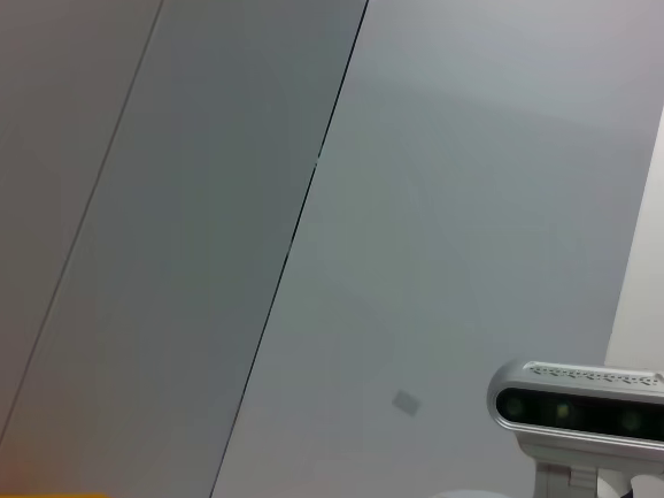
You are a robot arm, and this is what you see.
- Estimate how far from the lens the spot at (x=625, y=336) is. No need to be exact.
- About 2379mm
- So which is further, the spot at (x=192, y=344) or the spot at (x=417, y=83)?
- The spot at (x=417, y=83)
- Is the gap between the camera and the spot at (x=661, y=326) smaller than 4000mm?
- Yes
- Estimate depth: the spot at (x=341, y=336). No need to be exact.
- About 865mm
- Report the point-to-point distance between the spot at (x=625, y=336) and the spot at (x=364, y=253). No need to be exact.
- About 1786mm
